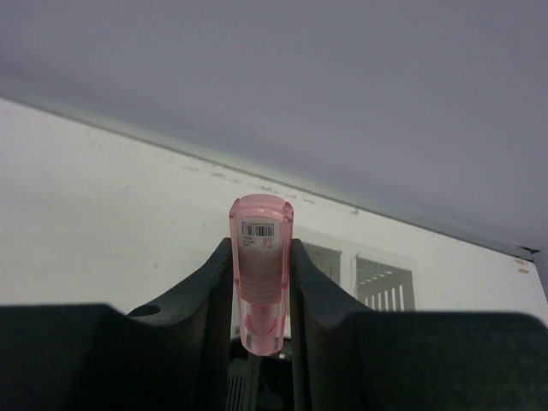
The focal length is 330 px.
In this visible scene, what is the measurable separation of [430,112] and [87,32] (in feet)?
1.377

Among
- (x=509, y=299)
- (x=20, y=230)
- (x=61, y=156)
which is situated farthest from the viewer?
(x=509, y=299)

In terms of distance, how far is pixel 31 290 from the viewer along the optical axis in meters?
0.332

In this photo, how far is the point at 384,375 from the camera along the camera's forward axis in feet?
0.104

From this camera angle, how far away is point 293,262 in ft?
0.419

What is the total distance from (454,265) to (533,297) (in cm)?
20.3

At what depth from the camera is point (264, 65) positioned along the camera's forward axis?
1.276ft

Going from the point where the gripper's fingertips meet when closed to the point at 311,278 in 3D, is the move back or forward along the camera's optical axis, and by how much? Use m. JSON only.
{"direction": "back", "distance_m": 0.043}

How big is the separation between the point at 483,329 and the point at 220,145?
50.1cm

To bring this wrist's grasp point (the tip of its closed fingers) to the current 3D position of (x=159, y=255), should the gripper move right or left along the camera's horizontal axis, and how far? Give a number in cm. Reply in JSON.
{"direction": "left", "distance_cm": 13.5}

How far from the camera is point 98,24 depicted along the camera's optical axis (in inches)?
14.16

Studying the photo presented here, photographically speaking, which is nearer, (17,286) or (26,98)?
(17,286)

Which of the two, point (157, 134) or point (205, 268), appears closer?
point (205, 268)

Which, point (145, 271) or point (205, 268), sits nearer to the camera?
point (205, 268)

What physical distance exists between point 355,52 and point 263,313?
320 millimetres

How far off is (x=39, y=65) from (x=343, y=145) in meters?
0.412

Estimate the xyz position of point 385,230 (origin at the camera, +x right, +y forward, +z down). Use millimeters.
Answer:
(180, 566, 39)

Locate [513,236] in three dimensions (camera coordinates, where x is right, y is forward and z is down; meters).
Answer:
(0.487, 0.687, 0.060)

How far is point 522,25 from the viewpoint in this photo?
1.072 feet

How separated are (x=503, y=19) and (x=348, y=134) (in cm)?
21.0

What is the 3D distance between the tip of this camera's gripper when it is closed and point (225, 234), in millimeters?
304

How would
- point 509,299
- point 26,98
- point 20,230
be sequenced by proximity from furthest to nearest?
point 509,299 → point 26,98 → point 20,230

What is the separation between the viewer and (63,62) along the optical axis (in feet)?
1.328

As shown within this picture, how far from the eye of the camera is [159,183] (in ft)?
1.445

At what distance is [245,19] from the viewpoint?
34.3 cm

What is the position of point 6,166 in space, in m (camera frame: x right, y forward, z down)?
(-0.310, 0.374, -0.047)

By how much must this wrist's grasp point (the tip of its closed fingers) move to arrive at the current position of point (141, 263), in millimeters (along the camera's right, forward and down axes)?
(-152, 238, 40)
